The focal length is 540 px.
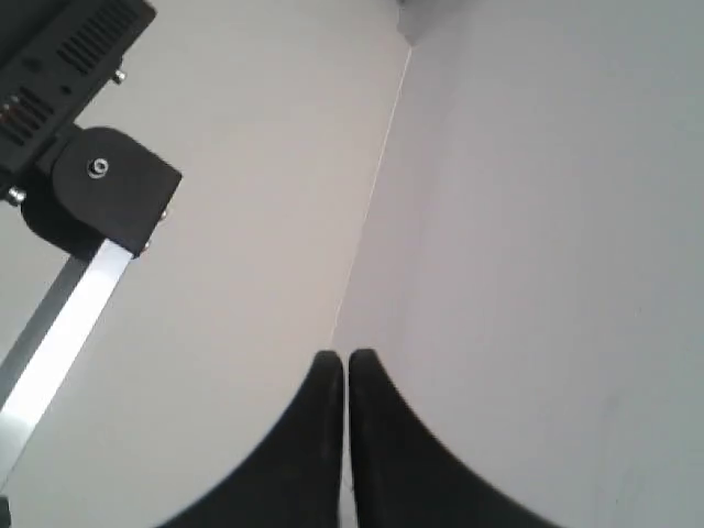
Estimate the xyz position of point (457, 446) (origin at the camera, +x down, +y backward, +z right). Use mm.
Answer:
(369, -966, 189)

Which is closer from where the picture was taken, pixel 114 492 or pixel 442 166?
pixel 114 492

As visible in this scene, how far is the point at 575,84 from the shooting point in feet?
3.913

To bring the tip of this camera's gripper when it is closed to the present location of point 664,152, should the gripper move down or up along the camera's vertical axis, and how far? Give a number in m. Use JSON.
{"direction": "up", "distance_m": 0.181}

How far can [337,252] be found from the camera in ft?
4.771

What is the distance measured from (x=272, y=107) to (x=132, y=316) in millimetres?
638

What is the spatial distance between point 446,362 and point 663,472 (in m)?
0.421

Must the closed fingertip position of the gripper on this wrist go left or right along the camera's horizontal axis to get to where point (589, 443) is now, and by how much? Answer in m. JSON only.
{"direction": "right", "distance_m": 0.352}

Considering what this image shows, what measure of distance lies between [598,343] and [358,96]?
102.9 cm

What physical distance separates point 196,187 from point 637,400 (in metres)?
0.960

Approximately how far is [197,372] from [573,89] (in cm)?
101.9

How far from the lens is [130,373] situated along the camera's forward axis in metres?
1.091

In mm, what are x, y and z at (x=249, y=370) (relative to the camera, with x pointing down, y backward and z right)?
(303, -1243, -232)

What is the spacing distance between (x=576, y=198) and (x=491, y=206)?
0.200 meters

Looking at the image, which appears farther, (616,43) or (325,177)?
(325,177)

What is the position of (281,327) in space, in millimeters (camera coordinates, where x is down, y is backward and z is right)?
(217, -1311, -168)

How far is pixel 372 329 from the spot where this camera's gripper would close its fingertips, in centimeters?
117.8

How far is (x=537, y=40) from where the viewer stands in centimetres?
136.7

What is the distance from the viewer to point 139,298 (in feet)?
3.695

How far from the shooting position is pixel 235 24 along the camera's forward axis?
1412mm

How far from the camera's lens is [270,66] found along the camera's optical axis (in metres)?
1.448

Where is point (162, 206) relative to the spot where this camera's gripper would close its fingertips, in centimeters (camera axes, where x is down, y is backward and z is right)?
(-4.7, -11.5, -8.3)

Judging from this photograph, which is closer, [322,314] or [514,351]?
[514,351]

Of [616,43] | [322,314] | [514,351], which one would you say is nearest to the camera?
[514,351]

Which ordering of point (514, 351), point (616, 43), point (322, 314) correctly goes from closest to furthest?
point (514, 351) < point (616, 43) < point (322, 314)

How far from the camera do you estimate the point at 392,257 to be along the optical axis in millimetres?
1360

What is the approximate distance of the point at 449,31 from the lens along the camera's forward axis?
171.4 centimetres
